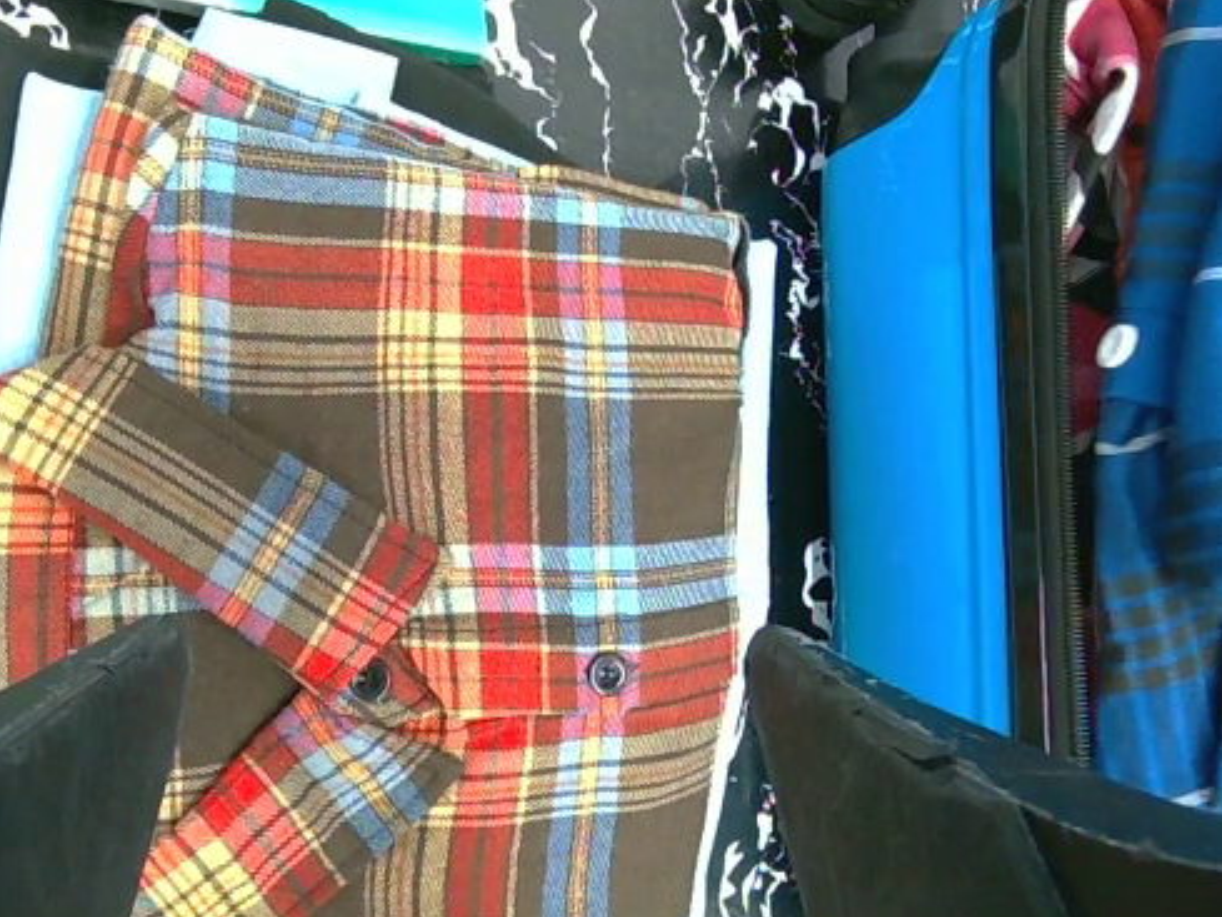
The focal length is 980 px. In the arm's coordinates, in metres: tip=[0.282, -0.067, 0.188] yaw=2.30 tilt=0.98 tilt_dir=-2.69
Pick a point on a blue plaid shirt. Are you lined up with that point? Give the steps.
Blue plaid shirt: pixel (1185, 543)
Going straight down, the gripper lands at: (302, 609)
Error right in the picture: about 0.221 m
Error up in the picture: about 0.021 m
Picture right, in the arm's axes = (cos(yaw), sin(yaw)) = (cos(2.30), sin(2.30)) = (-0.666, 0.746)
Picture up, in the arm's axes = (-sin(yaw), cos(yaw)) = (-0.746, -0.666)
Move = error right * picture right + error up * picture up = 0.221 * (-0.666, 0.746) + 0.021 * (-0.746, -0.666) = (-0.163, 0.151) m
New position = tip + move = (0.282, -0.067) + (-0.163, 0.151) = (0.119, 0.084) m
Distance to move = sqrt((-0.163)^2 + 0.151^2) = 0.222 m
Lined up (within 0.02 m)? 0.222 >= 0.02, so no
